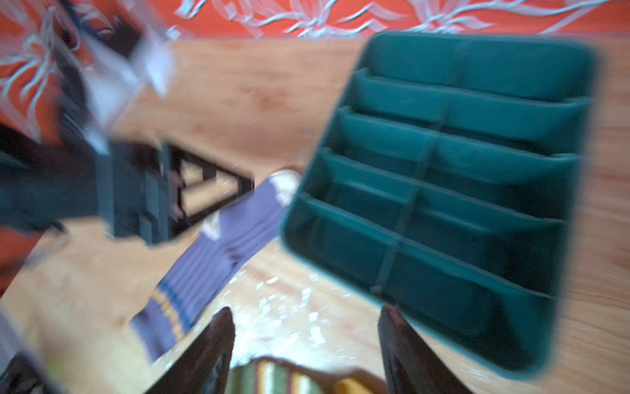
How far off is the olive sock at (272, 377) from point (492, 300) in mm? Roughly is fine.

259

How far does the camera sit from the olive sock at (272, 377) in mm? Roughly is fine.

268

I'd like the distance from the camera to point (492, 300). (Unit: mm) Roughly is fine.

230

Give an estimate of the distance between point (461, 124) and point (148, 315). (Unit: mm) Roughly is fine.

525

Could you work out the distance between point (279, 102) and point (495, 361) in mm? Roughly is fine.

433

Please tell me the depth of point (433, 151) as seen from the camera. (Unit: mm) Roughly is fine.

266

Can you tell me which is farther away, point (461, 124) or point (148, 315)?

point (148, 315)

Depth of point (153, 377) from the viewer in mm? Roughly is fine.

316

